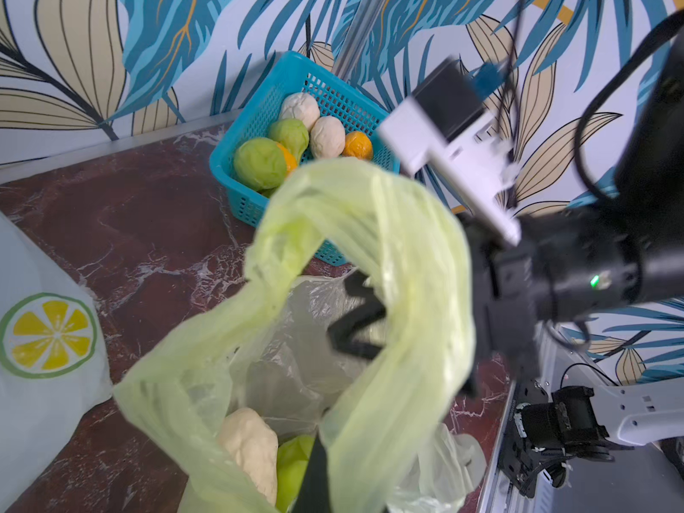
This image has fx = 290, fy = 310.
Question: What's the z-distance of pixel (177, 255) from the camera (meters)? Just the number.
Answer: 0.383

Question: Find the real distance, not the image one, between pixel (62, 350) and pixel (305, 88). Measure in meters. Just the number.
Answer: 0.545

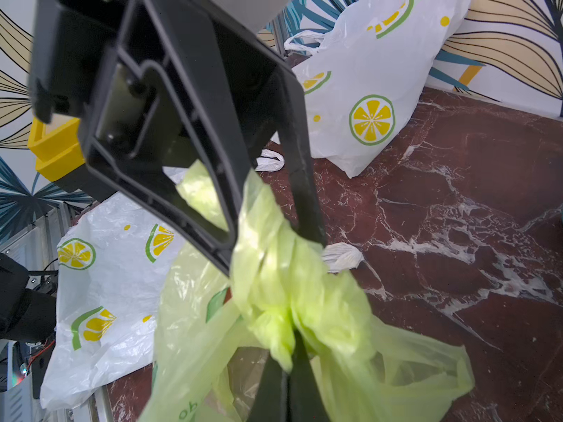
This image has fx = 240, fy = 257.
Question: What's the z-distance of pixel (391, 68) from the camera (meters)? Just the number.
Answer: 0.333

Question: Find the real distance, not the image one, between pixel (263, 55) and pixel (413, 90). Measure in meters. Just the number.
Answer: 0.319

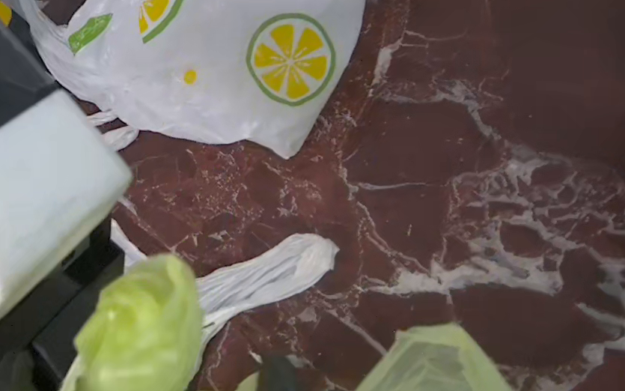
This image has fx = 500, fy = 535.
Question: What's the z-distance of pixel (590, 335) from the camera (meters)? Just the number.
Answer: 0.390

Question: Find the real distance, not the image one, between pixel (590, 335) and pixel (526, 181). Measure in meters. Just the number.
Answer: 0.091

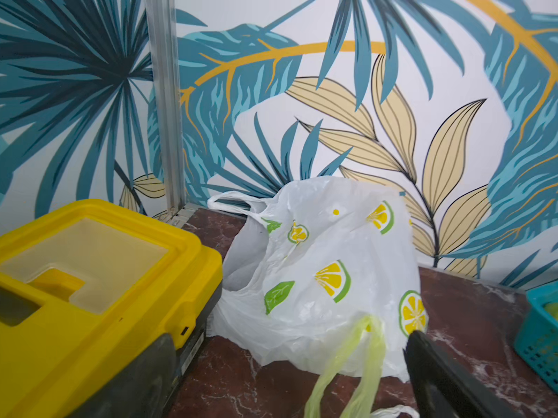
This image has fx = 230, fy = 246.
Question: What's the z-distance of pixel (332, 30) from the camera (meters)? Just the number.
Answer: 0.390

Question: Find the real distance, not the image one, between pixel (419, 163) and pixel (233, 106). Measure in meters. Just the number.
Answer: 0.396

